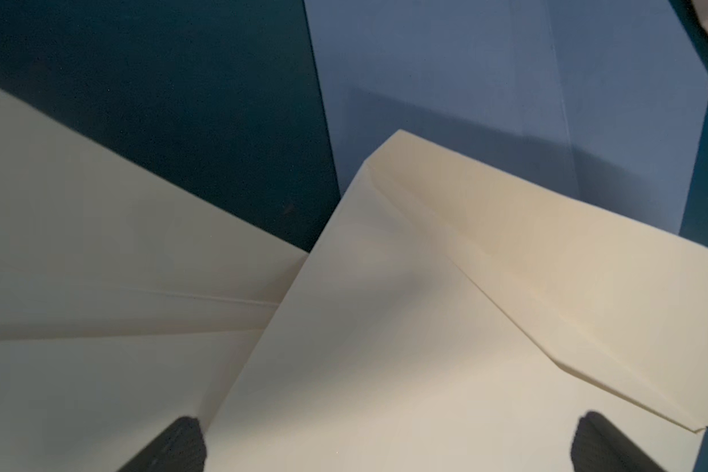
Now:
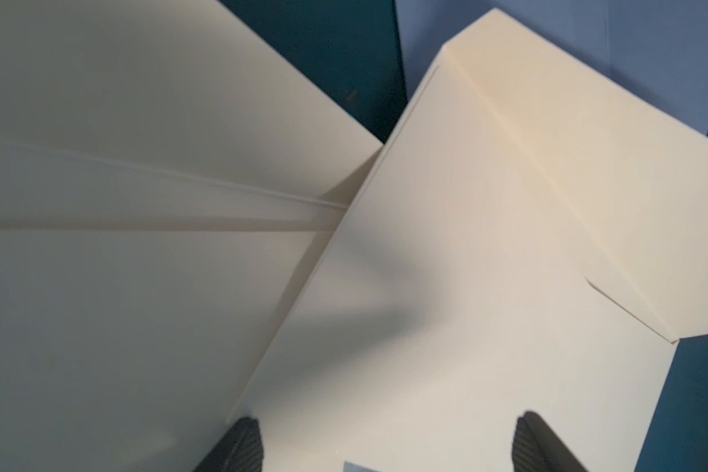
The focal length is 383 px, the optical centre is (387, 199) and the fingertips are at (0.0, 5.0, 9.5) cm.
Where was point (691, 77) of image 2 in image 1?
[658, 156]
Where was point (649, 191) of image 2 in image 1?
[605, 279]
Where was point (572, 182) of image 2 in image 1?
[521, 269]
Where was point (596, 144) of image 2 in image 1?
[536, 234]
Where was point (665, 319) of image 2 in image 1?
[682, 407]
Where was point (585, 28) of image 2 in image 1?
[534, 117]
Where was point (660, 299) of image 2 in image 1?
[669, 388]
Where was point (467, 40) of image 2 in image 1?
[384, 156]
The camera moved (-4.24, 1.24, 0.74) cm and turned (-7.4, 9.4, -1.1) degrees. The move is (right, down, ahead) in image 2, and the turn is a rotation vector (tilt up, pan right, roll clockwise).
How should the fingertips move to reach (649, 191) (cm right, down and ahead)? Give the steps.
Same point in image 1: (605, 279)
Lens distortion: small
Corrected for the turn = (605, 279) rotated by (7.4, -9.4, 1.1) degrees = (524, 228)
Parallax in x = 524 - 649 = -125 px
Pixels from centre = 524 - 387 = 137 px
Depth = (focal length · move right - pixels from centre · move ahead) / parallax = (383 · (-4.24) - 137 · 0.74) / (-125) = (-1623.92 - 101.38) / (-125) = -1725.3 / (-125) = 13.8 cm
Right of the camera = (x - centre x) · depth / focal length = (649 - 387) · 13.8 / 383 = 9.4 cm
Down from the camera = (y - centre y) · depth / focal length = (191 - 199) · 13.8 / 383 = -0.3 cm
From the fingertips = (right, down, depth) - fingertips = (9.4, -0.3, 13.8) - (0.0, 5.0, 9.5) = (9.4, -5.3, 4.3) cm
Between the fingers? no
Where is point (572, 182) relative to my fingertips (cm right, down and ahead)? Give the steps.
Same point in image 1: (521, 269)
Lens distortion: small
Corrected for the turn = (521, 269) rotated by (7.4, -9.4, 1.1) degrees = (451, 219)
Parallax in x = 451 - 572 = -121 px
Pixels from centre = 451 - 387 = 64 px
Depth = (focal length · move right - pixels from centre · move ahead) / parallax = (383 · (-4.24) - 64 · 0.74) / (-121) = (-1623.92 - 47.36) / (-121) = -1671.28 / (-121) = 13.8 cm
Right of the camera = (x - centre x) · depth / focal length = (572 - 387) · 13.8 / 383 = 6.7 cm
Down from the camera = (y - centre y) · depth / focal length = (182 - 199) · 13.8 / 383 = -0.6 cm
From the fingertips = (right, down, depth) - fingertips = (6.7, -0.6, 13.8) - (0.0, 5.0, 9.5) = (6.7, -5.6, 4.3) cm
Between the fingers? no
